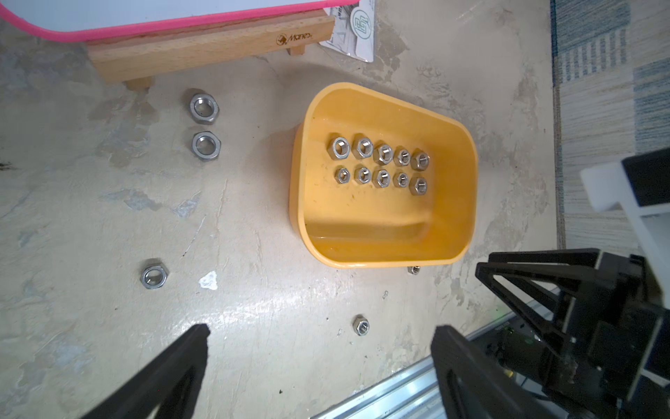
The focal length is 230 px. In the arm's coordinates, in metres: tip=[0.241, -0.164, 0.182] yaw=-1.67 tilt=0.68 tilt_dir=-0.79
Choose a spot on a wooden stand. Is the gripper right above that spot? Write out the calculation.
Wooden stand: at (202, 47)
Spot straight below the gripper: (251, 261)
Gap right in the picture ≈ -0.047 m
Gap up in the picture ≈ 0.161 m
Picture right, in the arm's axes = (cos(yaw), sin(yaw)) = (cos(-1.67), sin(-1.67)) = (-0.099, -0.995)
Picture up, in the arm's axes = (-sin(yaw), cos(yaw)) = (0.995, -0.099)
Move = gap right · picture right + gap up · picture up = -0.047 · (-0.099, -0.995) + 0.161 · (0.995, -0.099) = (0.165, 0.031) m
Target = tip + move = (0.241, -0.164) + (0.165, 0.031) = (0.406, -0.133) m
Length of the move = √(0.165² + 0.031²) = 0.168 m
Lined up (within 0.02 m)? 0.168 ≥ 0.02, so no
